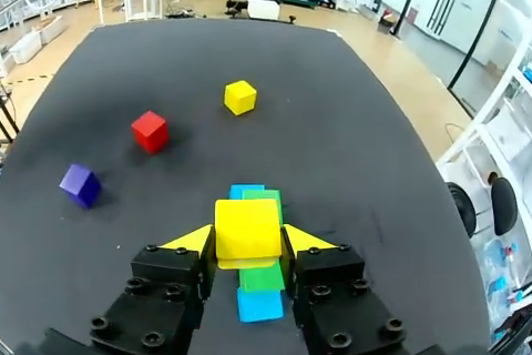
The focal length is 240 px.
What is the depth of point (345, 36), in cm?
269.2
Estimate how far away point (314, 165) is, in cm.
27.1
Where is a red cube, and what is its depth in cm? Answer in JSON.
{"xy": [150, 129], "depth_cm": 23.6}
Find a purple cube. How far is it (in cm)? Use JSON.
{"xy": [83, 186], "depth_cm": 17.8}
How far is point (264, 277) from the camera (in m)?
0.144
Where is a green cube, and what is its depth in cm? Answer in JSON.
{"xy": [265, 279], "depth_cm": 14.4}
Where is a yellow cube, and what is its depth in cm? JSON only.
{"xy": [241, 95], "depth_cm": 29.4}
